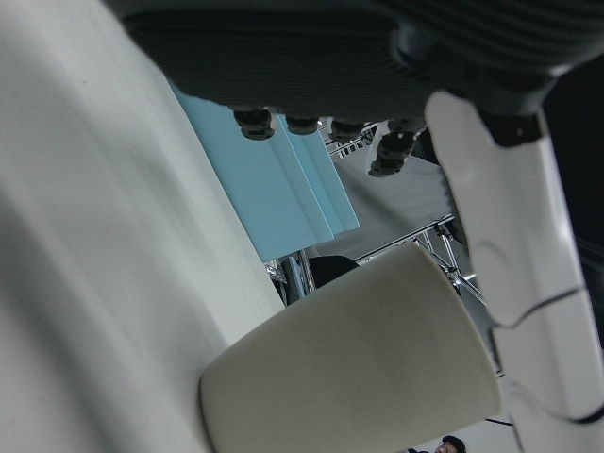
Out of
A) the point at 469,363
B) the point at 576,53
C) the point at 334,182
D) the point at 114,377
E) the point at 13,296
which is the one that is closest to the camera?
the point at 576,53

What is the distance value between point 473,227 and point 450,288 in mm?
84

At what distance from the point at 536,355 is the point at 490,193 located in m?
0.031

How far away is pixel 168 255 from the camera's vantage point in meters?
0.216

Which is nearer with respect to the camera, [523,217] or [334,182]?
[523,217]

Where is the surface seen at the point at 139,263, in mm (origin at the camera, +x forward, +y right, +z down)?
(178, -67, 16)

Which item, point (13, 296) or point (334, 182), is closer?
point (13, 296)

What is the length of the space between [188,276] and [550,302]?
0.185 metres

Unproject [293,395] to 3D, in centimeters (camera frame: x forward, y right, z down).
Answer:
(15.8, -0.4, 6.2)

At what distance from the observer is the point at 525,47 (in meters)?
0.061

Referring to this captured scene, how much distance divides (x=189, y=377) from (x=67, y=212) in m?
0.080

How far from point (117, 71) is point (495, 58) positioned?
26.7 centimetres

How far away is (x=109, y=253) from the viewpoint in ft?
0.516

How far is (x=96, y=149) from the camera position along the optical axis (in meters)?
0.189

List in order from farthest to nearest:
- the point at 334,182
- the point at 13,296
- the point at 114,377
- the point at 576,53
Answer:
the point at 334,182 > the point at 114,377 > the point at 13,296 > the point at 576,53

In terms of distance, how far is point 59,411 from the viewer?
0.329 ft

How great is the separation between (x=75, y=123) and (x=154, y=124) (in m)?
0.129

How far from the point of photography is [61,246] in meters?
0.131

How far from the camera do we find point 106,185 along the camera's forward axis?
18.2cm

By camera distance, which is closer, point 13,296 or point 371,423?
point 13,296

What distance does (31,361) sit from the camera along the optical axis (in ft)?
0.325

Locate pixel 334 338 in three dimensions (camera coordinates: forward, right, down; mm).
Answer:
(160, 11, 42)

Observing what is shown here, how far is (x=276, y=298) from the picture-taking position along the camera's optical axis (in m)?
0.486
